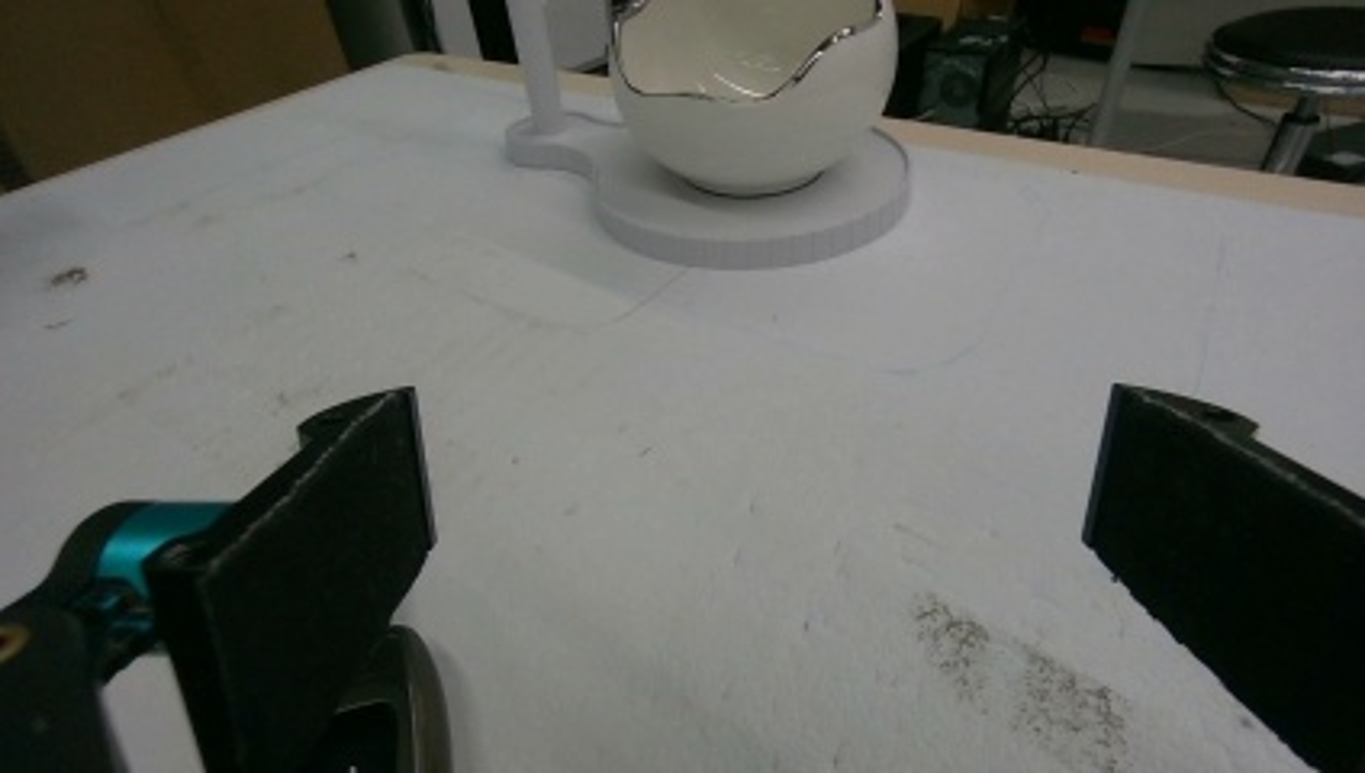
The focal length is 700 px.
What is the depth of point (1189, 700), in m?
0.158
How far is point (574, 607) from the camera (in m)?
0.193
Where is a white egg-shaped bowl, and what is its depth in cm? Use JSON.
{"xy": [751, 78], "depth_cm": 38.0}
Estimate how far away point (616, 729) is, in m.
0.166
